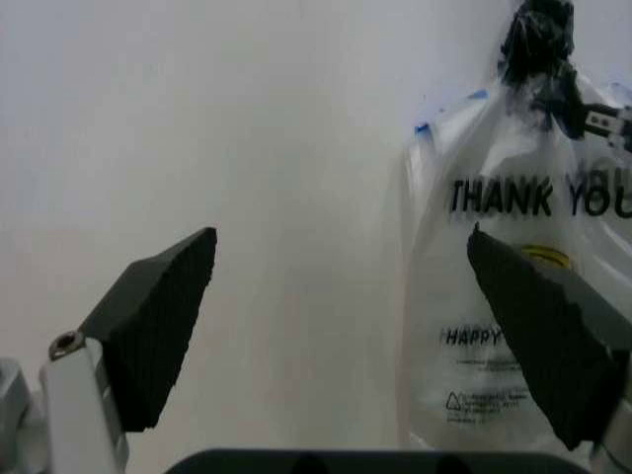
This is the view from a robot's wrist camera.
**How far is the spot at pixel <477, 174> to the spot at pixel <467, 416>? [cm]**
23.3 centimetres

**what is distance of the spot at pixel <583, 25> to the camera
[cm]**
40.9 centimetres

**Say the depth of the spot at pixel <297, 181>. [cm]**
42.5 centimetres

